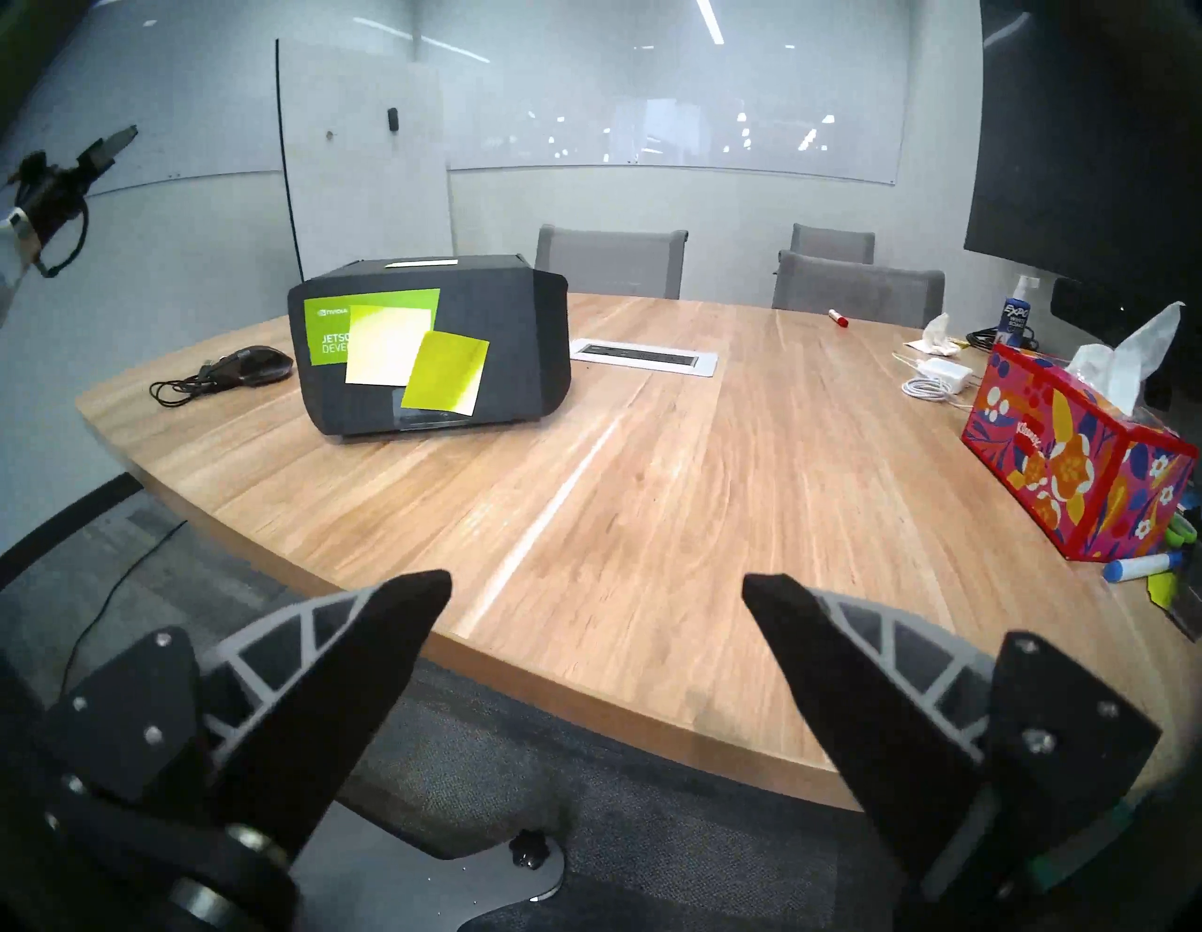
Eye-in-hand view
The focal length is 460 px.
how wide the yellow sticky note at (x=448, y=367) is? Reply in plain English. The physical width of the yellow sticky note at (x=448, y=367) comes out to 6.5 cm.
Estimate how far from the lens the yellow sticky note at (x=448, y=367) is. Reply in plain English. The camera is separated from the yellow sticky note at (x=448, y=367) by 44.0 cm.
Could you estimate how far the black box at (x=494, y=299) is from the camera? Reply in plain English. The black box at (x=494, y=299) sits 44.0 cm from the camera.
